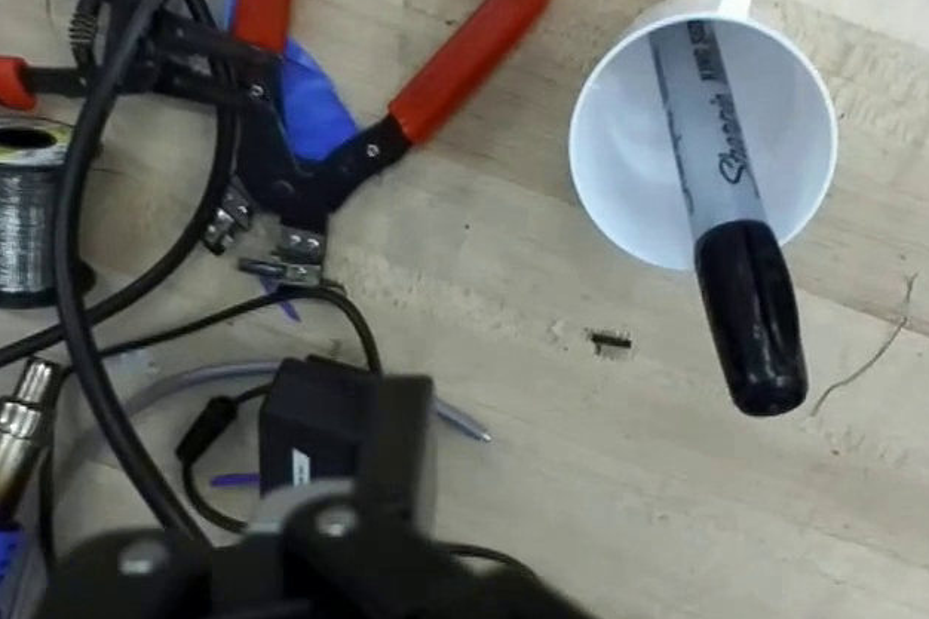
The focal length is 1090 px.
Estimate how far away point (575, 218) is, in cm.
39.6
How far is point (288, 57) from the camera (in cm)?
38.5
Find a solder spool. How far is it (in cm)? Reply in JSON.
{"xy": [9, 149], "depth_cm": 37.4}
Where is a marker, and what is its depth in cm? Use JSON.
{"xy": [741, 270], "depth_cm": 27.9}
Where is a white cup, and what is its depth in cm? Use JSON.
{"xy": [616, 137], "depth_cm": 36.7}
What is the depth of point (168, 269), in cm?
40.2
